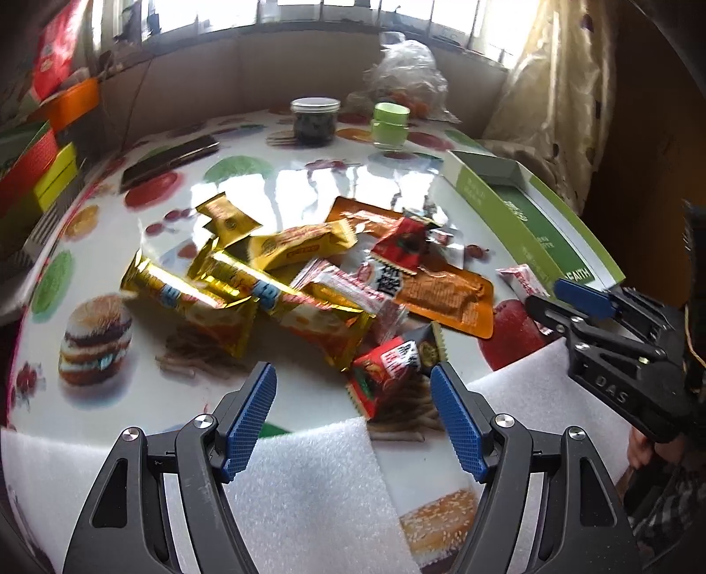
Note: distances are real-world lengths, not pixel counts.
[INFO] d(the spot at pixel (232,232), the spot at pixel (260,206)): 0.057 m
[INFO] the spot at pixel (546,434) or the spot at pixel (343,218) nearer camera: the spot at pixel (546,434)
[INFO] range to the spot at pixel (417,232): 0.201 m
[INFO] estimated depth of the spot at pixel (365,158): 0.326 m
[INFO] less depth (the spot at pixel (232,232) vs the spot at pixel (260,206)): the spot at pixel (232,232)
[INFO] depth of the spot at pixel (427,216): 0.257 m
